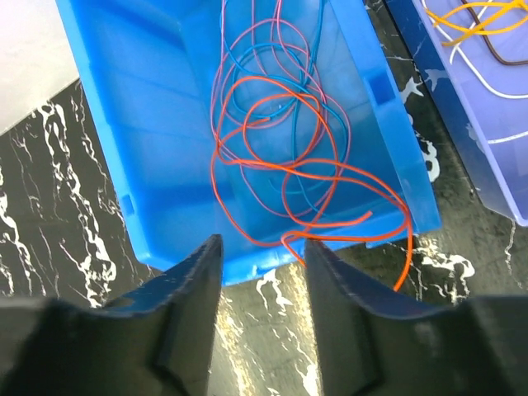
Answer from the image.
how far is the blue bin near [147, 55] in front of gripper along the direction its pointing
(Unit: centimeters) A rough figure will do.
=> 15
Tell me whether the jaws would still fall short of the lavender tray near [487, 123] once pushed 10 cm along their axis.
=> Nope
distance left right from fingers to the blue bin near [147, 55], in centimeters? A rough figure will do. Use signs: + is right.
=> -8
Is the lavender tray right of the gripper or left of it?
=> right
